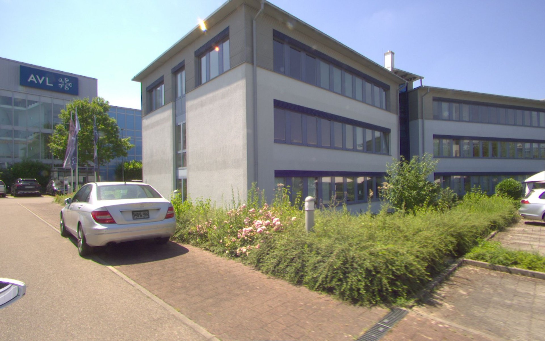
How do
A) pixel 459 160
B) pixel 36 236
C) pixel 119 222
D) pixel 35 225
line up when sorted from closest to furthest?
pixel 119 222, pixel 36 236, pixel 35 225, pixel 459 160

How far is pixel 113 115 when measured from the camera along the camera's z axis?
3979cm

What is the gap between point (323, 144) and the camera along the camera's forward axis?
16022mm

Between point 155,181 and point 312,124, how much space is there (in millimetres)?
11874

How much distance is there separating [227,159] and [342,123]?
7.96m

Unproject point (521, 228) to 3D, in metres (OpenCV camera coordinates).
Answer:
(9.27, 1.87, 10.37)

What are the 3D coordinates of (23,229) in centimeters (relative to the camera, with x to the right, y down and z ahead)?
(-763, 157, 852)

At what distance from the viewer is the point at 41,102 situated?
34.1 meters

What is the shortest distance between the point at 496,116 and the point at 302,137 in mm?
24058

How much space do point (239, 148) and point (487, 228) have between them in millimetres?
9337

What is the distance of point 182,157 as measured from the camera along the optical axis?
58.3 feet

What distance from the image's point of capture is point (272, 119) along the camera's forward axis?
1292 centimetres

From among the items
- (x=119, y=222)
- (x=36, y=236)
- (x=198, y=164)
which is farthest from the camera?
(x=198, y=164)

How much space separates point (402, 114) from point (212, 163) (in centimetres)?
1859

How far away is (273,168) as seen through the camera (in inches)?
510

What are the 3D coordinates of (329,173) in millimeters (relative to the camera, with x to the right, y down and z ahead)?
(3179, -107, 15781)

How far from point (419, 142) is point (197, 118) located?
61.4 feet

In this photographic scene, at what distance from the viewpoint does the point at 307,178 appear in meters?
14.8

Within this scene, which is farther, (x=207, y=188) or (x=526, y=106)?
(x=526, y=106)

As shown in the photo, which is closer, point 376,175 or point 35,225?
point 35,225

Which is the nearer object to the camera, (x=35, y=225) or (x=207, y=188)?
(x=35, y=225)

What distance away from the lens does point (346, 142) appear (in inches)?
684

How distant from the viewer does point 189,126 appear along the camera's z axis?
1592cm
